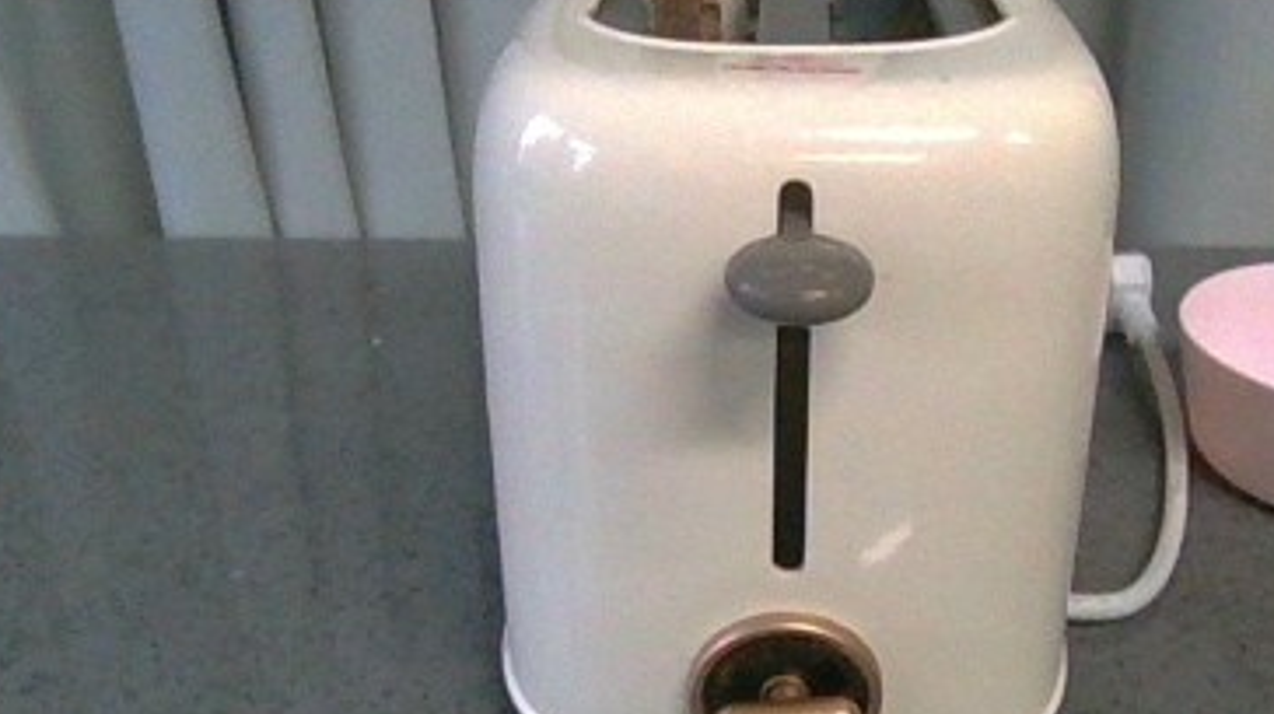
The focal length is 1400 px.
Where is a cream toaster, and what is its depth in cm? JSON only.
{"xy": [796, 267], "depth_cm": 22.5}
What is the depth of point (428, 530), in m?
0.427
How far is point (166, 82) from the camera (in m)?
0.618
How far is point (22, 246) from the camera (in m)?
0.646
